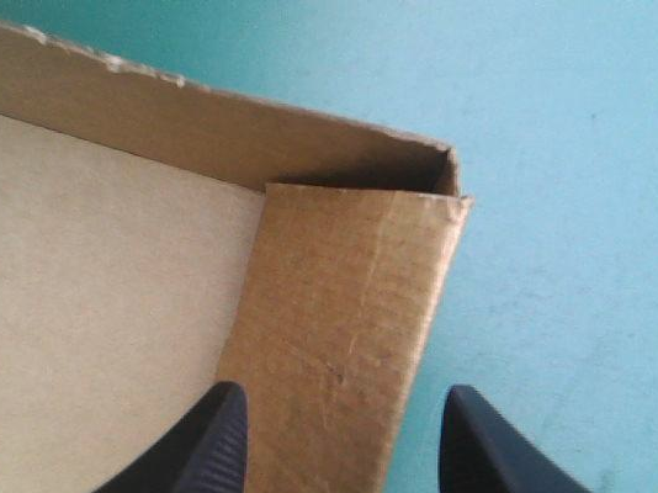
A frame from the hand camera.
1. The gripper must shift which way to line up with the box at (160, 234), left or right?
Left.
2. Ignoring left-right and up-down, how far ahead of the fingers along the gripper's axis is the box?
Roughly 4.7 in.
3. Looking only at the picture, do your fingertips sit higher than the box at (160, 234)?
No.
